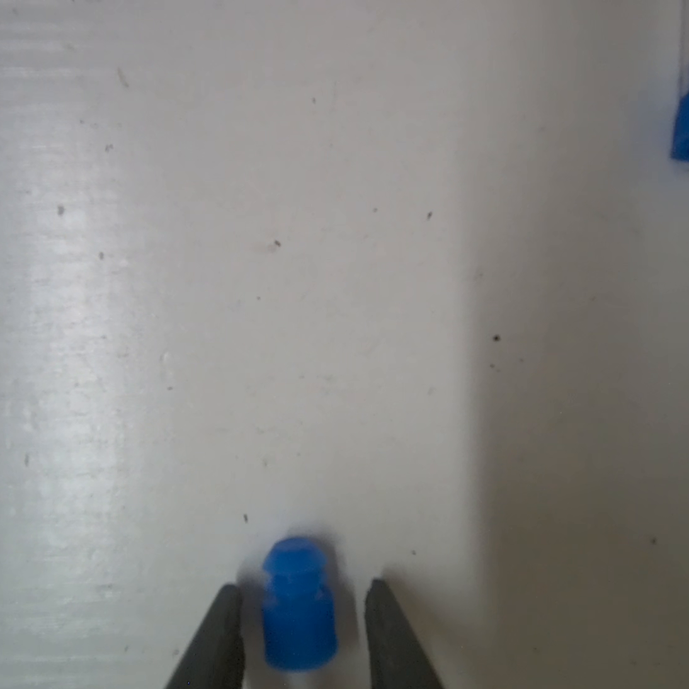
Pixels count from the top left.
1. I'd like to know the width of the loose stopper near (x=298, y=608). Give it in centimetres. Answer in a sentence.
In reality, the loose stopper near (x=298, y=608) is 1.5 centimetres wide.
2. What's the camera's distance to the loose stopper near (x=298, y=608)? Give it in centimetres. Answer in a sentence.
The distance between the lens and the loose stopper near (x=298, y=608) is 8.8 centimetres.
